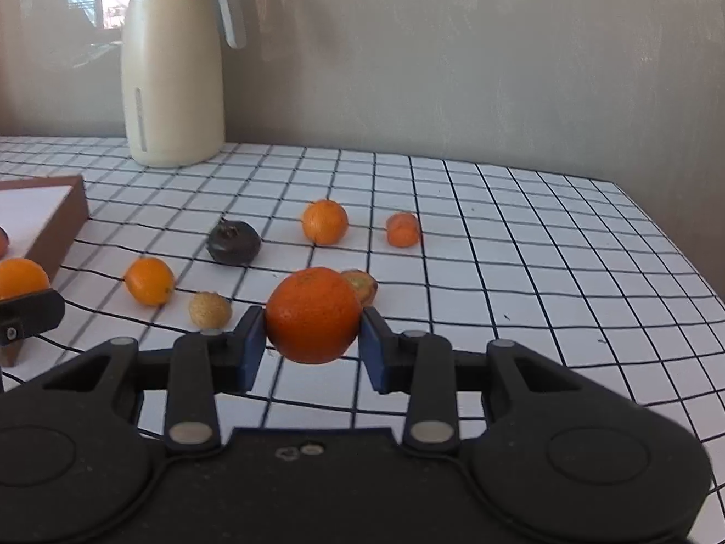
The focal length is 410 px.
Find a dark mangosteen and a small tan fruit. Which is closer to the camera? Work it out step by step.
Dark mangosteen: at (233, 242), depth ≈ 31.7 cm
Small tan fruit: at (209, 310), depth ≈ 24.9 cm
Comparison: 24.9 < 31.7
Closer to the camera: small tan fruit
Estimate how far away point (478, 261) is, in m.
0.339
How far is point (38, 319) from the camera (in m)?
0.145
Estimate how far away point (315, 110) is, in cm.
57.1
